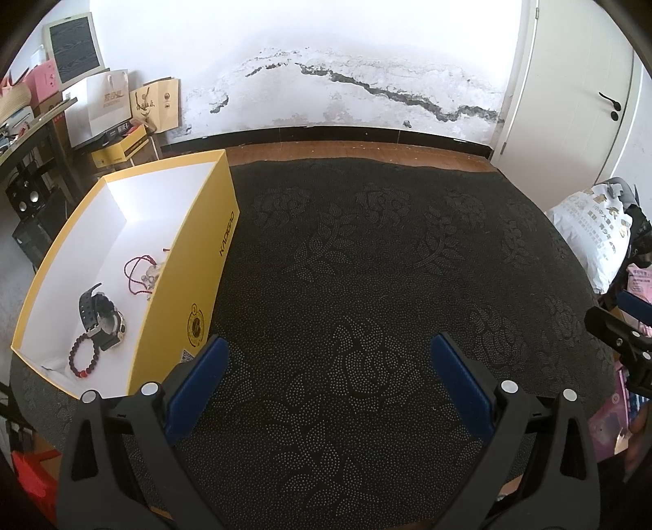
### How far does point (127, 294) sit from point (400, 108)?
(A) 169.3 cm
(B) 270.9 cm
A

### How far does point (333, 257) sit from point (173, 253)?
(A) 38.6 cm
(B) 19.1 cm
B

### How far does point (377, 87) sit from point (324, 56)?
(A) 37.8 cm
(B) 26.7 cm
(C) 18.8 cm
(D) 53.6 cm
A

### Find the distance between point (324, 56) and the camera.
(A) 386.9 cm
(B) 203.7 cm
(C) 734.8 cm
(D) 107.3 cm
D

